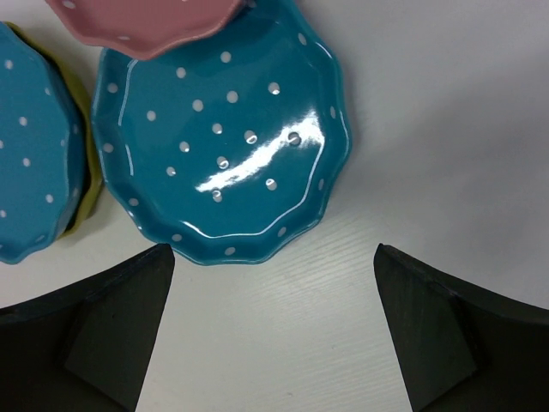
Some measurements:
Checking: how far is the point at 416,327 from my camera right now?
around 104 millimeters
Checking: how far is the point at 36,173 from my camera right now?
around 277 millimeters
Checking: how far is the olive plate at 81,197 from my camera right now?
around 276 millimeters
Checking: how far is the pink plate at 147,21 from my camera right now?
around 211 millimeters
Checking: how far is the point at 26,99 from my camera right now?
around 267 millimeters
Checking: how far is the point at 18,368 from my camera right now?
around 62 millimeters
